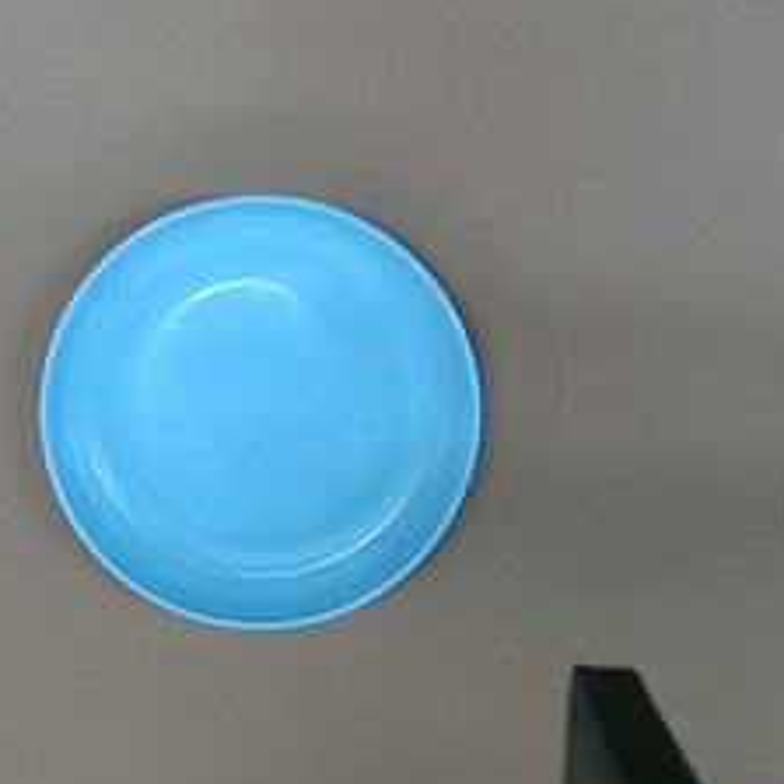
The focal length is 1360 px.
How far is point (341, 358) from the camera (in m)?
0.633
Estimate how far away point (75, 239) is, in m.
0.635
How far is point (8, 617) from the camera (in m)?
0.647
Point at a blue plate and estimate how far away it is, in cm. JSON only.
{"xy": [260, 393], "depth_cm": 63.4}
